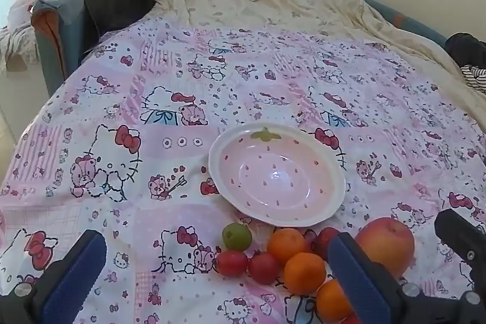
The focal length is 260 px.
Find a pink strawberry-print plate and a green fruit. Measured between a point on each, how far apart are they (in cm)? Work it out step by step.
Pink strawberry-print plate: pixel (274, 172), depth ~ 38.5 cm
Green fruit: pixel (236, 235), depth ~ 26.9 cm
Offset in the image plane ~ 9.0 cm
Depth offset = 38.5 - 26.9 = 11.6 cm
Straight-line distance = sqrt(offset in the image plane**2 + depth offset**2) = sqrt(9.0**2 + 11.6**2) = 14.7 cm
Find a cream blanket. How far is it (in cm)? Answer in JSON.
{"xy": [300, 1], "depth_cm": 123.0}
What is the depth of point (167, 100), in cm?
46.6
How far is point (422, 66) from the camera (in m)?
0.73
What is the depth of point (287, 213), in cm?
32.8
